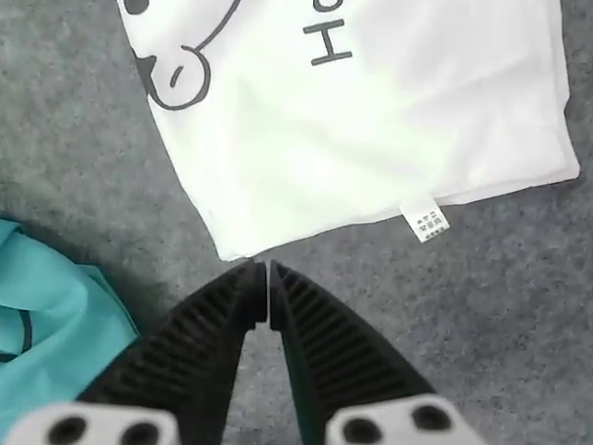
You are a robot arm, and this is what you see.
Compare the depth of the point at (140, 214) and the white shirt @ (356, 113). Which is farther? The point at (140, 214) is deeper.
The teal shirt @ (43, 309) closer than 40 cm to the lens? yes
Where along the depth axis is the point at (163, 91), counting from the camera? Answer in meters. Close to 0.190 m.
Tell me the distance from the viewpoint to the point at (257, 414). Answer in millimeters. Somewhere near 258 mm.
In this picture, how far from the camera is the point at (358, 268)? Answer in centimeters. The point at (358, 268) sits about 23.0 cm away.
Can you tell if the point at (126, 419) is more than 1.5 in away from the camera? yes
